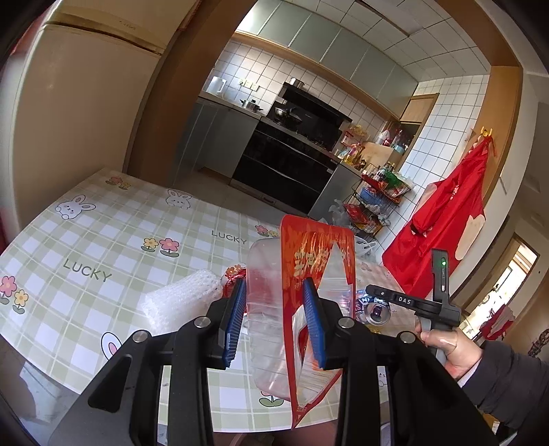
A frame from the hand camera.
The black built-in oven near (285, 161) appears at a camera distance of 2.06 m.
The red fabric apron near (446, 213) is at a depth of 0.79 m.
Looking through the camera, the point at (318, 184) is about 2.16 m away.
